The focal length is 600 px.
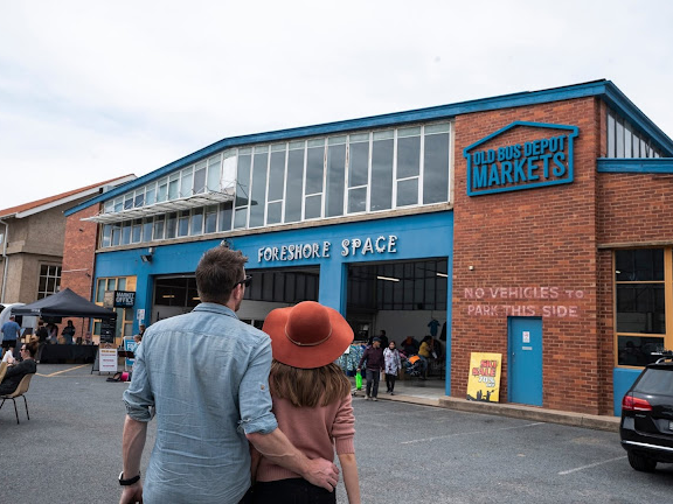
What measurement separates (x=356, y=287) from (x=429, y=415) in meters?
18.7

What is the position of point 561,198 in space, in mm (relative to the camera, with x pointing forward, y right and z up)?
(13130, 4970, 1175)

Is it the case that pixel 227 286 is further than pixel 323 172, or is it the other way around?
pixel 323 172

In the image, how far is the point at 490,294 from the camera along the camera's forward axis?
14.1 meters

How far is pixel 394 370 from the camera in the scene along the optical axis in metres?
16.0

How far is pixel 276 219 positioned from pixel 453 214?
717 centimetres

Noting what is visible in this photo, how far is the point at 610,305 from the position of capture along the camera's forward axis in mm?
12468

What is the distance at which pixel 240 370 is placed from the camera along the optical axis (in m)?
2.33

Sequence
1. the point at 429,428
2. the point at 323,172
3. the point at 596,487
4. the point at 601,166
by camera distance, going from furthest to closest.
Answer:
the point at 323,172 → the point at 601,166 → the point at 429,428 → the point at 596,487

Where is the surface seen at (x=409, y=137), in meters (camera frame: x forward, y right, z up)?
(16.81, 2.06, 3.24)

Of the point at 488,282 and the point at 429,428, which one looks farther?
the point at 488,282

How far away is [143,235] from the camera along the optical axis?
86.2ft

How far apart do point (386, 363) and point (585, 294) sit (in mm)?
5638

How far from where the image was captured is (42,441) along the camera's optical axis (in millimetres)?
8161

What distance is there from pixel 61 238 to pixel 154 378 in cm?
3802

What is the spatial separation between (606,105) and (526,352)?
19.4ft

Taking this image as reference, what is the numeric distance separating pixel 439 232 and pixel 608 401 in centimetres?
570

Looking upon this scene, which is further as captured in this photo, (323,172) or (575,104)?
(323,172)

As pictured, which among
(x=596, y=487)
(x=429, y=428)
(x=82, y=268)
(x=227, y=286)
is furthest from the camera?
(x=82, y=268)

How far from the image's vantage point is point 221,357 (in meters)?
2.35

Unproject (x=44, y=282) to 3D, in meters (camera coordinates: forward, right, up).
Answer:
(36.33, -17.57, -1.87)

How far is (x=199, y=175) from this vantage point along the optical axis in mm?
23813

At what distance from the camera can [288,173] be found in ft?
66.0
